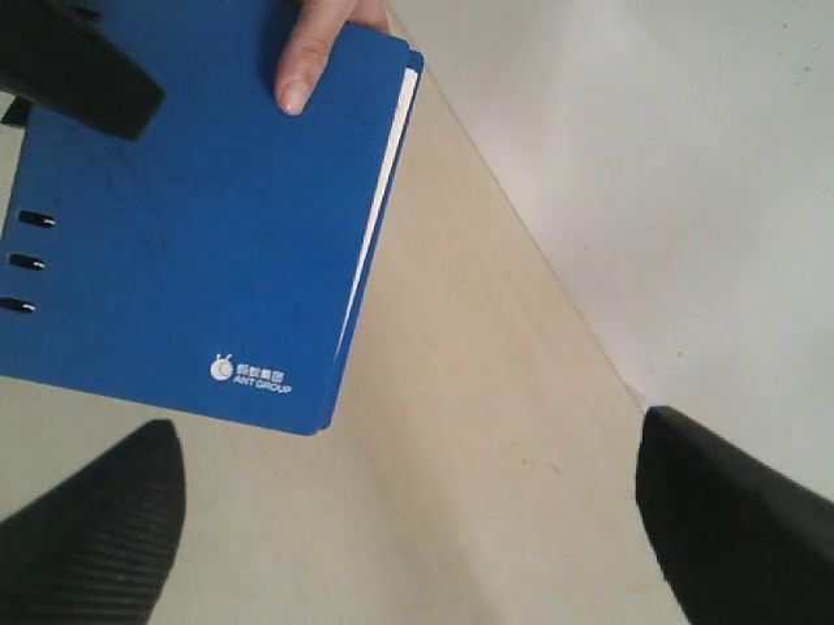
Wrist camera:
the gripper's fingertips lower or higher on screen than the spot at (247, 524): Higher.
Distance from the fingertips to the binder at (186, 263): 118mm.
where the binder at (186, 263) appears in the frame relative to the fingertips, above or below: Above.
